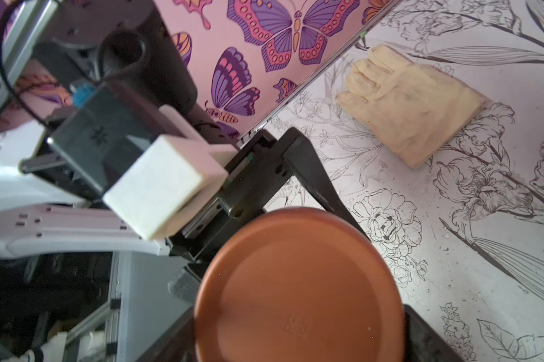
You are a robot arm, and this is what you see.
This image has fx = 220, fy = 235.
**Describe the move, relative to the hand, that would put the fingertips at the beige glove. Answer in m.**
0.190 m to the right; 0.048 m up; 0.339 m forward

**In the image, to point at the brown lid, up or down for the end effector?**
Up

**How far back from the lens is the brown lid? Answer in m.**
0.082 m

